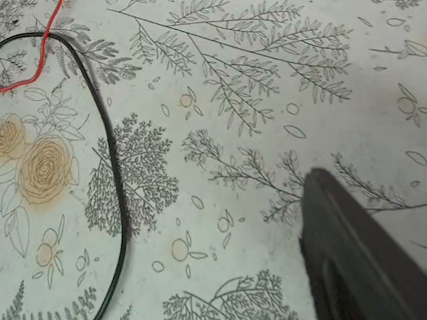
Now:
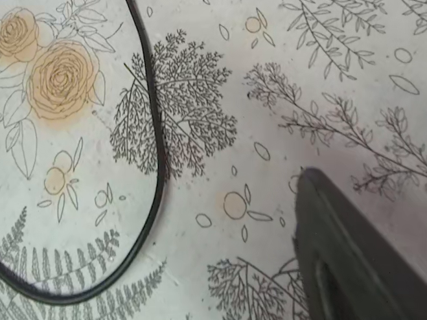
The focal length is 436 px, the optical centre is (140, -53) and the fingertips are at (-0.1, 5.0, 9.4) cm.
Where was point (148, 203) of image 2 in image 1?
[116, 260]
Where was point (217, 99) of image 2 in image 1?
[163, 165]
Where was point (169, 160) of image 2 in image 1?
[130, 222]
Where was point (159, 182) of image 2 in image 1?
[123, 241]
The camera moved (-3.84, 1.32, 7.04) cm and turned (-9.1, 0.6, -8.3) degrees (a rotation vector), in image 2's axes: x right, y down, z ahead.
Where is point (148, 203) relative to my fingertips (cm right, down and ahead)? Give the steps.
Same point in image 1: (116, 260)
Lens distortion: small
With the camera's turn undone = (116, 260) rotated by (9.1, -0.6, 8.3) degrees = (78, 159)
Parallax in x = 78 - 148 = -70 px
Pixels from centre = 78 - 140 = -62 px
Depth = (focal length × move right - pixels from centre × move ahead) / parallax = (436 × (-3.84) - (-62) × 7.04) / (-70) = (-1674.24 - (-436.48)) / (-70) = -1237.76 / (-70) = 17.7 cm
Right of the camera ≈ 0.3 cm
Down from the camera ≈ 9.8 cm
Offset = (right, down, depth) - fingertips = (0.3, 9.8, 17.7) - (-0.1, 5.0, 9.4) = (0.4, 4.8, 8.3) cm
Between the fingers? no
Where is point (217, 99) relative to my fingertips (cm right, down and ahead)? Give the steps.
Same point in image 1: (163, 165)
Lens distortion: small
With the camera's turn undone = (163, 165) rotated by (9.1, -0.6, 8.3) degrees = (132, 85)
Parallax in x = 132 - 217 = -85 px
Pixels from centre = 132 - 140 = -8 px
Depth = (focal length × move right - pixels from centre × move ahead) / parallax = (436 × (-3.84) - (-8) × 7.04) / (-85) = (-1674.24 - (-56.32)) / (-85) = -1617.92 / (-85) = 19.0 cm
Right of the camera ≈ 3.3 cm
Down from the camera ≈ 6.2 cm
Offset = (right, down, depth) - fingertips = (3.3, 6.2, 19.0) - (-0.1, 5.0, 9.4) = (3.4, 1.2, 9.6) cm
Between the fingers? no
